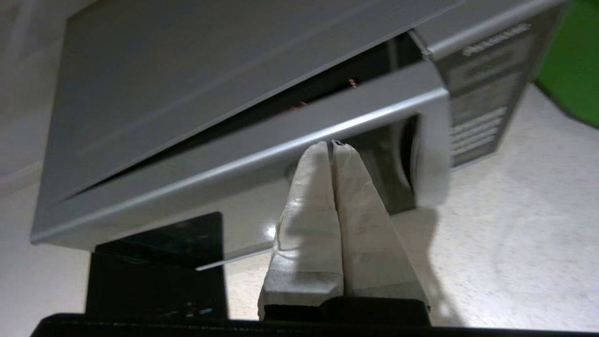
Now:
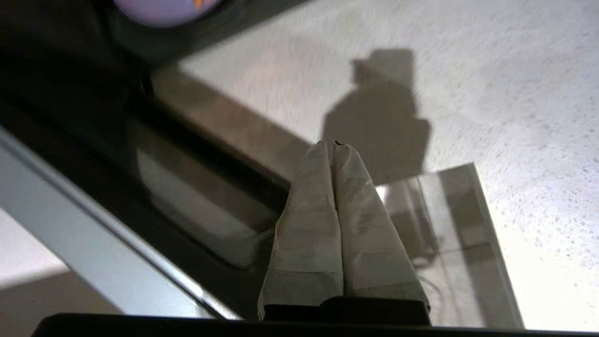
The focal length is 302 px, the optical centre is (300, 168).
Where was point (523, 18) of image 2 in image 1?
[547, 206]
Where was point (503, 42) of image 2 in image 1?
[535, 225]
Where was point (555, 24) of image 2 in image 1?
[578, 211]
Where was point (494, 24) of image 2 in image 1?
[522, 209]
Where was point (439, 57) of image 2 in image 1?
[478, 235]
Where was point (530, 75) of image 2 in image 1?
[569, 255]
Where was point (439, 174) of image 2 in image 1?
out of view
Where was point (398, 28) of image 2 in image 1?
[438, 209]
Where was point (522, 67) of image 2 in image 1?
[558, 248]
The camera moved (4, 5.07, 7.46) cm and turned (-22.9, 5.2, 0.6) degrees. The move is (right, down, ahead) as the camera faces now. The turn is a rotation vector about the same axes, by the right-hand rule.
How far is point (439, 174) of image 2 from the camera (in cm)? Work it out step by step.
In image 1: out of view, so can't triangulate
Estimated depth: about 35.3 cm
